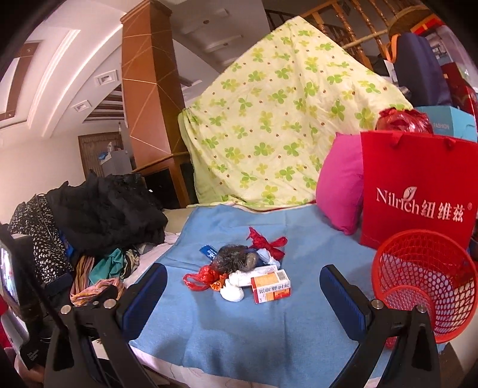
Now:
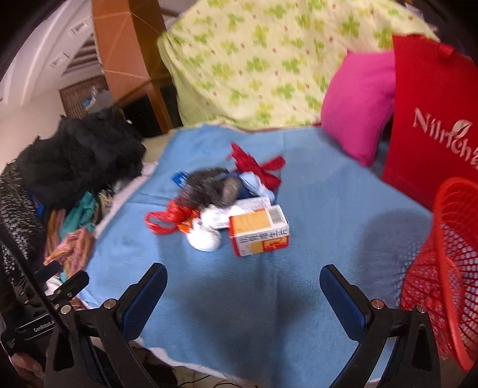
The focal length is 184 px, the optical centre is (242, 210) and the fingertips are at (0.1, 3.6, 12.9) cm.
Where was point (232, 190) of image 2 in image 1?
[253, 261]
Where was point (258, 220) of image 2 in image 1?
[270, 278]
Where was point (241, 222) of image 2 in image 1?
[259, 280]
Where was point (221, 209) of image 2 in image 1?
[245, 273]
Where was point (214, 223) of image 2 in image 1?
[239, 283]
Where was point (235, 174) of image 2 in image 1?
[253, 250]
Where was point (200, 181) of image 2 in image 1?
[228, 254]
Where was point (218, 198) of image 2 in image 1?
[243, 266]
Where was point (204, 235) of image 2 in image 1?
[233, 289]
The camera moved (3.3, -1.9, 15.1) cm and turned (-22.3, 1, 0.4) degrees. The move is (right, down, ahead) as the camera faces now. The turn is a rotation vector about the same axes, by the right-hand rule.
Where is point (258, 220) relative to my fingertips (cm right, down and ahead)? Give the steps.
Same point in image 1: (270, 278)
Lens distortion: too large to triangulate
Depth by eye ≈ 24.7 cm
Right of the camera ≈ 2.3 cm
Down from the camera ≈ 1.3 cm
Offset = (right, down, depth) - fingertips = (2.3, 1.3, 24.7) - (0.1, 3.6, 12.9) = (2.2, -2.3, 11.8) cm
Between the fingers? no
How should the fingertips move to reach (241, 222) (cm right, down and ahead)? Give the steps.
Same point in image 1: (259, 280)
Lens distortion: too large to triangulate
Depth by eye ≈ 24.9 cm
Right of the camera = (x - centre x) * depth / focal length = (241 - 242) * 24.9 / 184 = -0.1 cm
Down from the camera = (y - centre y) * depth / focal length = (222 - 210) * 24.9 / 184 = 1.6 cm
Offset = (right, down, depth) - fingertips = (-0.1, 1.6, 24.9) - (0.1, 3.6, 12.9) = (-0.2, -2.0, 12.0) cm
Between the fingers? no
